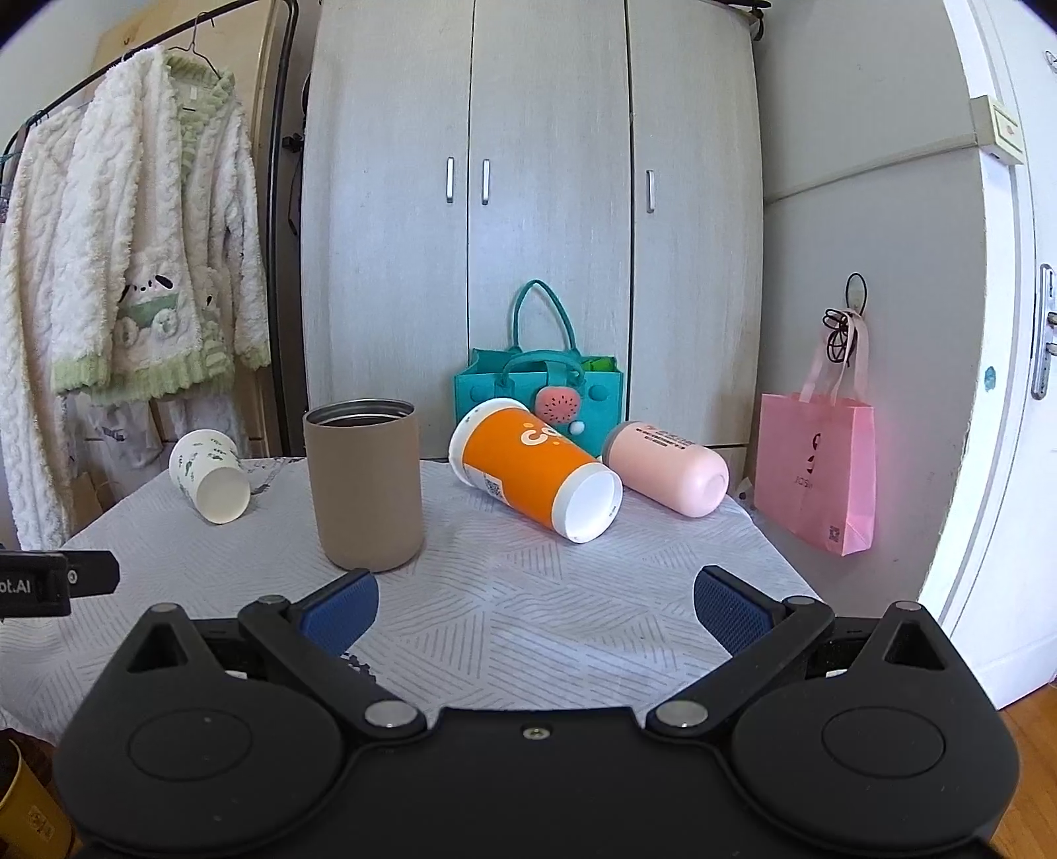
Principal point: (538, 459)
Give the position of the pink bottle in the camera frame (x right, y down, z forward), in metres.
(0.118, 0.010, 0.392)

